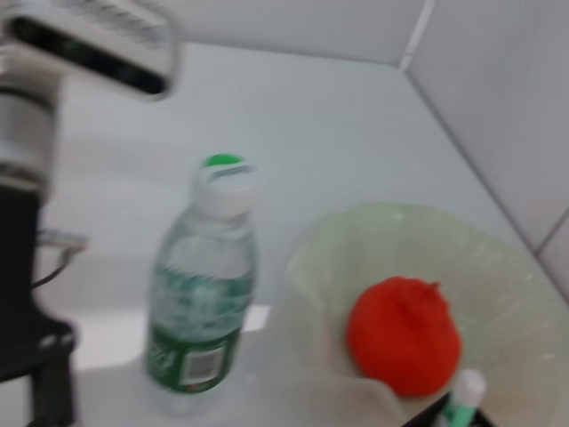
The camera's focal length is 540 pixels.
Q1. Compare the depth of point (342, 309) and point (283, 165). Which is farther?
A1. point (283, 165)

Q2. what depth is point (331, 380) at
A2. 15.6 inches

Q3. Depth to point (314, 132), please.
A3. 25.5 inches

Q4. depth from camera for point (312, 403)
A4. 14.9 inches

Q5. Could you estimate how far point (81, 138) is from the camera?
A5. 21.4 inches

